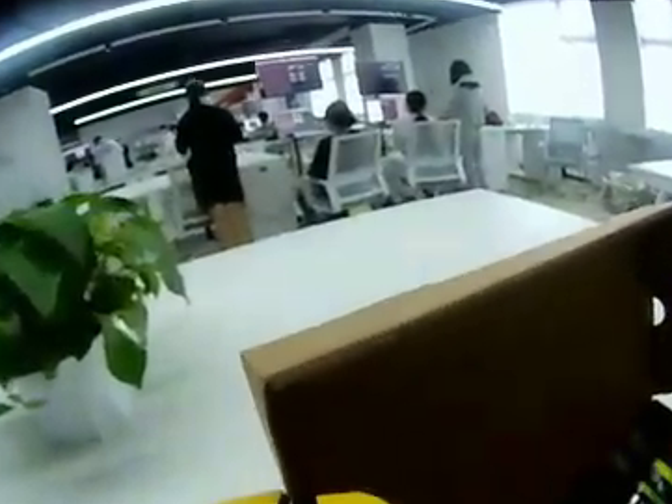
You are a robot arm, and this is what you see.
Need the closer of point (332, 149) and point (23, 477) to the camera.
point (23, 477)
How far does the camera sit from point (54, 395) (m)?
0.33
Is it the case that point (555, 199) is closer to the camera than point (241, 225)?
nope
